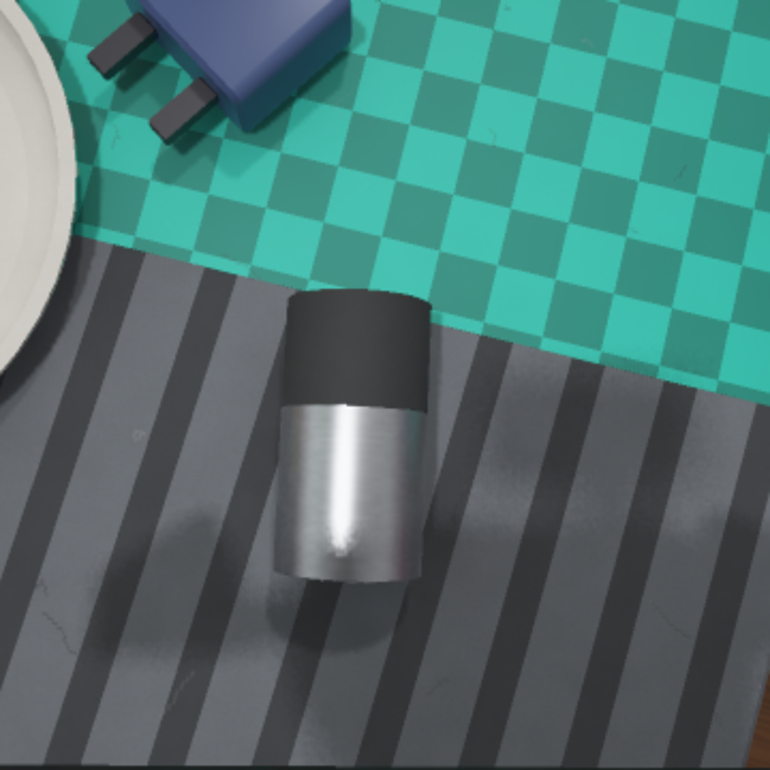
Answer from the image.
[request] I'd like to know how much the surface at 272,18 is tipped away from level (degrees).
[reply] 0
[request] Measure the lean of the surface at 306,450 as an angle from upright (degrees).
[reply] 53
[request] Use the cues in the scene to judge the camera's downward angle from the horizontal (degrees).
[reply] 84
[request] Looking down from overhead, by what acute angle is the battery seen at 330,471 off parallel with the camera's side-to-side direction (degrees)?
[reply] 87
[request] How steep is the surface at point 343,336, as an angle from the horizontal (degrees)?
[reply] 11
